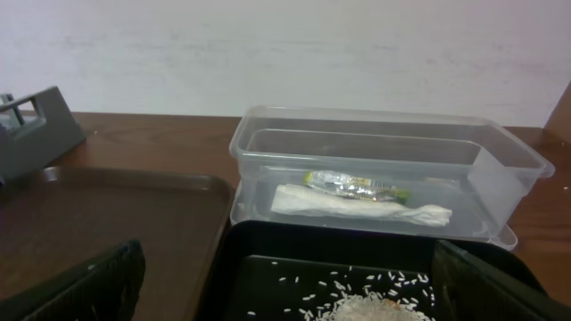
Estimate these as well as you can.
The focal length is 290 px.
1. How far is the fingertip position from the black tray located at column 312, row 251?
about 8.2 in
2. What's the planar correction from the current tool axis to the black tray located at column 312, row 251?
1.2 in right and 5.3 in down
